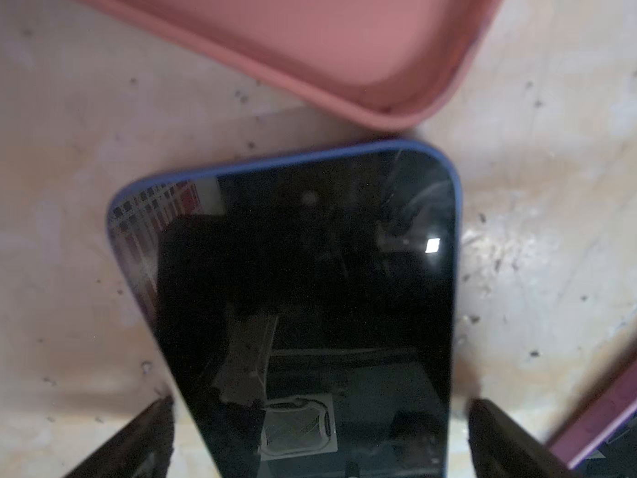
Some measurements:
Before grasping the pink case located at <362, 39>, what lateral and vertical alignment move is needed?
Move 0.8 centimeters right and 9.3 centimeters up.
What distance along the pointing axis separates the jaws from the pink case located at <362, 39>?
Around 0.6 centimeters forward.
